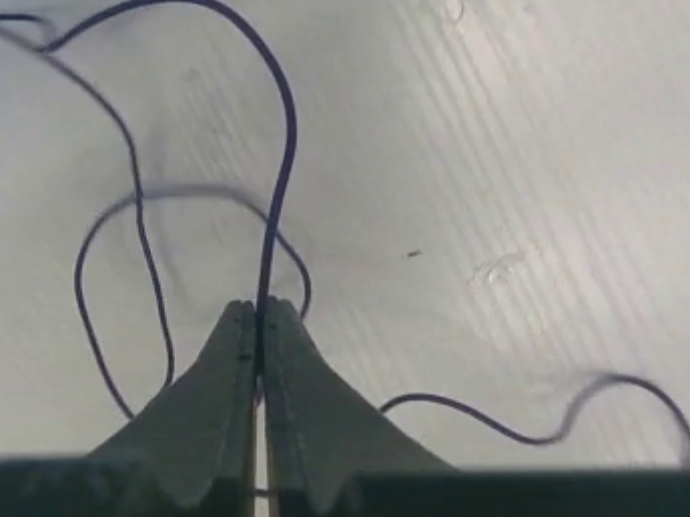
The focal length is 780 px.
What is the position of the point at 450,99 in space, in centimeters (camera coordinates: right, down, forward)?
(2.9, -4.5, 22.1)

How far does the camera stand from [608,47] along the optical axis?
0.216 meters

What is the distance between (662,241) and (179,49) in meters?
0.148

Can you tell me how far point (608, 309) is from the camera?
236mm

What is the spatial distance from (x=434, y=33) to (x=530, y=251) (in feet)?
0.224

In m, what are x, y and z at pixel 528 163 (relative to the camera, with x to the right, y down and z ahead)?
(0.051, -0.027, 0.225)

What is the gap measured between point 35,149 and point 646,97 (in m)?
0.176

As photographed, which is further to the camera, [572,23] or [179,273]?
[179,273]

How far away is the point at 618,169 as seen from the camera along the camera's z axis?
8.86 inches

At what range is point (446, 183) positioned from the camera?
0.746ft

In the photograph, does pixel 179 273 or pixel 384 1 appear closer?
pixel 384 1

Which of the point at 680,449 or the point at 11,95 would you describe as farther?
the point at 680,449

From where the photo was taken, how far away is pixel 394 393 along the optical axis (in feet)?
0.804

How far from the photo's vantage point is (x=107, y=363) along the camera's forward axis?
0.804 feet

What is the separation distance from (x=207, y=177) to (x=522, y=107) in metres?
0.092

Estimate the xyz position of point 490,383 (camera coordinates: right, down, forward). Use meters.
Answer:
(0.043, 0.038, 0.243)

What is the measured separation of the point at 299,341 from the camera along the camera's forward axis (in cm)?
11.9

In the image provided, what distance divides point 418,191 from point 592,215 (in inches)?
1.95

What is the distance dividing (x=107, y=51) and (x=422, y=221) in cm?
10.4

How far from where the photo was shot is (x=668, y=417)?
0.245 metres

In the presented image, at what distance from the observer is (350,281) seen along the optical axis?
0.774ft
